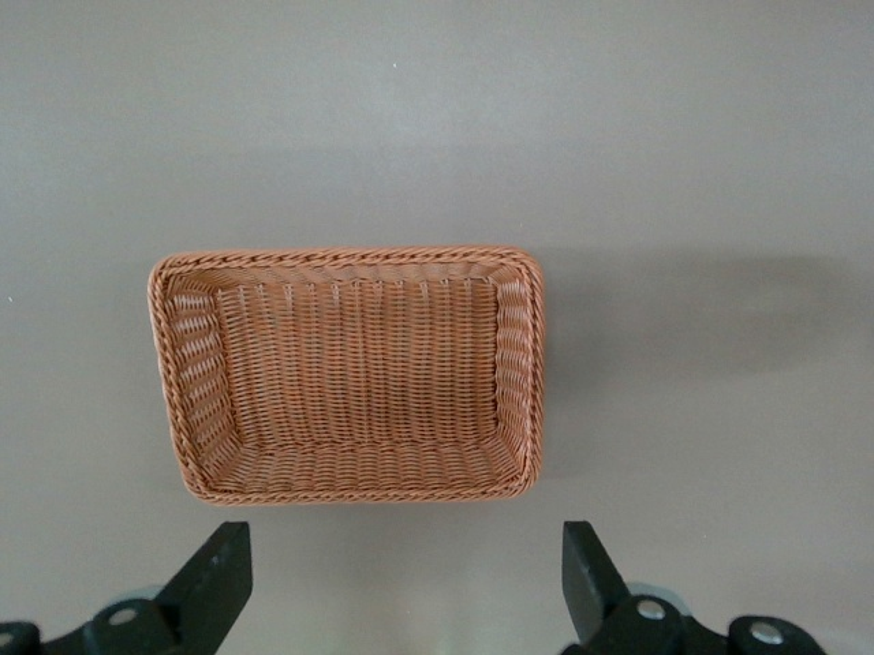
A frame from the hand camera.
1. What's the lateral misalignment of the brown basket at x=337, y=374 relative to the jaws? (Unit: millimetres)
94 millimetres to the left
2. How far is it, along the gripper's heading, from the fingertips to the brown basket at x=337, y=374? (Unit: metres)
roughly 0.369 metres
